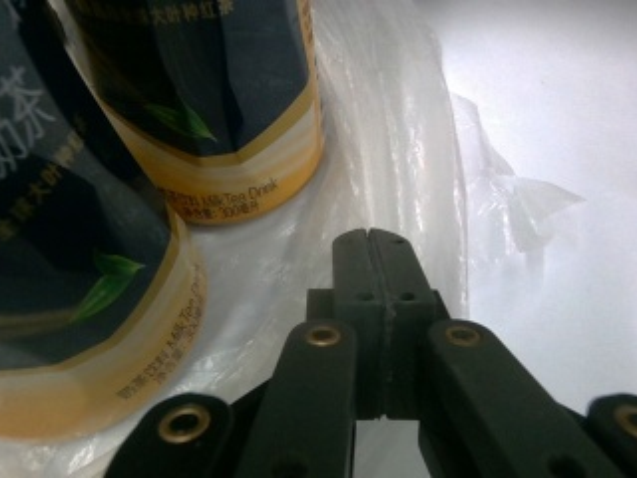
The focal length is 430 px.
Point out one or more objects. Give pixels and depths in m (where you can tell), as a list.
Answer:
- crumpled clear plastic bag [403, 150]
- dark label [14, 247]: 0.055 m

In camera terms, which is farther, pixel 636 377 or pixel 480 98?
pixel 480 98

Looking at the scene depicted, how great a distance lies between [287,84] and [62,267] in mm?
59

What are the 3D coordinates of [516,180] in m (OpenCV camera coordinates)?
(0.062, -0.018, 0.134)

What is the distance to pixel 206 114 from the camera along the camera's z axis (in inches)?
3.55

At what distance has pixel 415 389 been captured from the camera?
0.258 ft

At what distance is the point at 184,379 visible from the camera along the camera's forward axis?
0.086 m

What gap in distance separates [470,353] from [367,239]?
0.040m

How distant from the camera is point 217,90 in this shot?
0.284ft

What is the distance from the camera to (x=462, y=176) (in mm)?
121

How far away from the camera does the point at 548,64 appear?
162 mm

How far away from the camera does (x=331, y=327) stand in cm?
7.3

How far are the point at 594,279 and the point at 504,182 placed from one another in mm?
37

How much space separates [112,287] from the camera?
72 mm

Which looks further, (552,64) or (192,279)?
(552,64)

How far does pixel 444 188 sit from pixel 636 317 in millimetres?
60

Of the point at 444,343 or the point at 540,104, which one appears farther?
the point at 540,104

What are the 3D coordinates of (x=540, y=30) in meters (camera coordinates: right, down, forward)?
(0.090, -0.084, 0.172)
